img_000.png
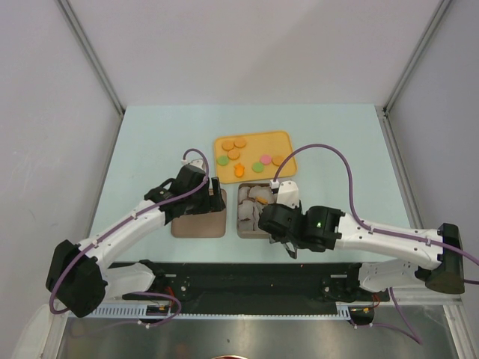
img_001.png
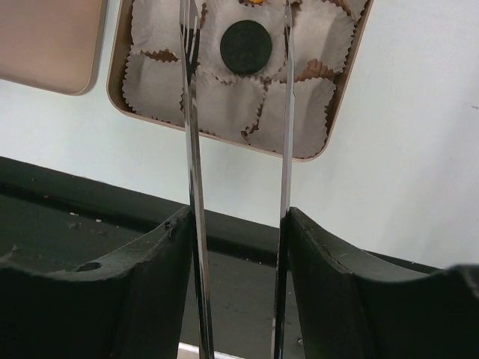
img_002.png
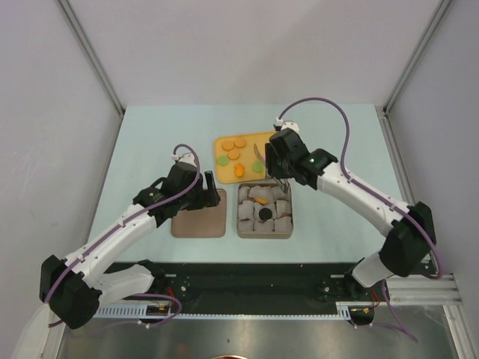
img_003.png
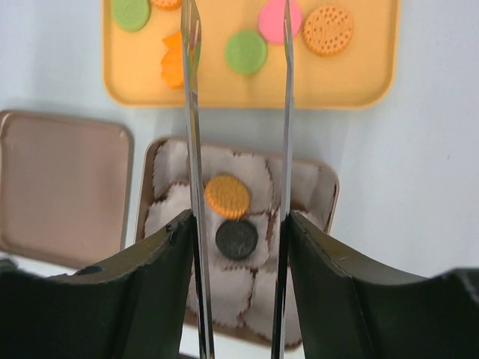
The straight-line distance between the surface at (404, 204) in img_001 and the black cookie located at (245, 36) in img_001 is 22.1 cm.
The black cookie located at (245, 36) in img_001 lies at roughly 25.5 cm from the camera.
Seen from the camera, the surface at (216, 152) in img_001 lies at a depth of 29.3 cm.
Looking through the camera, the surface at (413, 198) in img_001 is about 28.9 cm away.
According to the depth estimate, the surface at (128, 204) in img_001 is 31.1 cm from the camera.
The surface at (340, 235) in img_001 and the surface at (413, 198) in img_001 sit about 8.1 cm from each other.
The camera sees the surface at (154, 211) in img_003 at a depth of 31.6 cm.
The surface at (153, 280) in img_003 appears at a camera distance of 7.8 cm.
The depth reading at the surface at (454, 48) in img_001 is 26.1 cm.
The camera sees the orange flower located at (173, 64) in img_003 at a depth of 30.4 cm.
